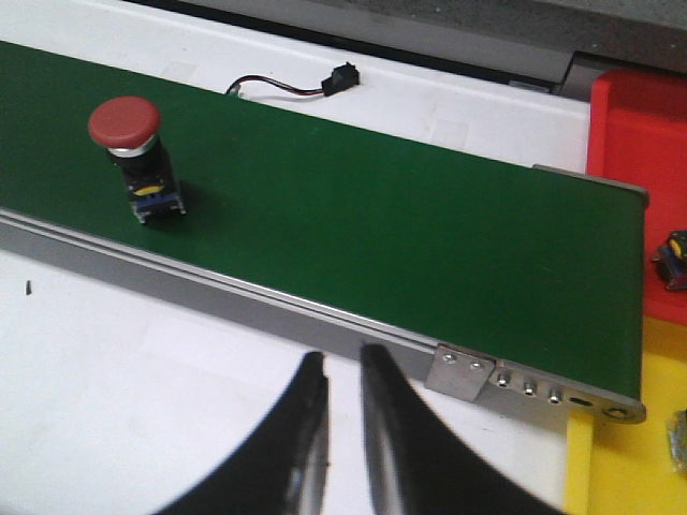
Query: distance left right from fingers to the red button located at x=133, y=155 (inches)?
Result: For the red button located at x=133, y=155: 4.6 in left.
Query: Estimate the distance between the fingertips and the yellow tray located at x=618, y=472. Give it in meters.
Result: About 0.287 m.
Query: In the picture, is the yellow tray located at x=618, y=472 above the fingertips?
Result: No.
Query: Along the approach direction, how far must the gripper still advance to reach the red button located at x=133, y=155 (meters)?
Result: About 0.189 m, forward only.
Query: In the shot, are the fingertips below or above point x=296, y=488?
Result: The fingertips appear above point x=296, y=488 in the shot.
